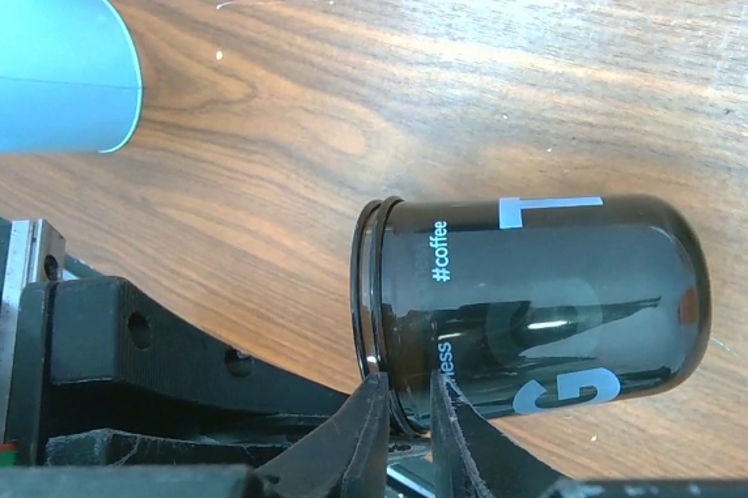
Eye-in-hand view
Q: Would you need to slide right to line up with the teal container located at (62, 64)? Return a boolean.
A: false
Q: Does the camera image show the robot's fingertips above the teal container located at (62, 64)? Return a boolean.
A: False.
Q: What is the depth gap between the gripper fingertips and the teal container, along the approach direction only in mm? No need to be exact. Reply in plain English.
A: In the pointing direction, the distance still to close between the jaws and the teal container is 226 mm.
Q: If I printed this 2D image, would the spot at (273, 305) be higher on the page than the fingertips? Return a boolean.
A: True.
